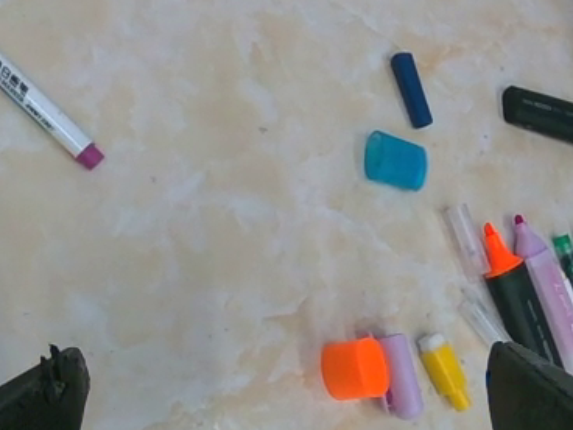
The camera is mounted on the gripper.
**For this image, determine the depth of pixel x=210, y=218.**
0.305 m

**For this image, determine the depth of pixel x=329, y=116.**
0.355 m

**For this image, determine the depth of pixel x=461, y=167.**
0.393 m

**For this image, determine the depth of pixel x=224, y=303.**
0.297 m

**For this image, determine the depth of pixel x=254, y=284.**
0.306 m

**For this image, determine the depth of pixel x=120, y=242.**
0.282 m

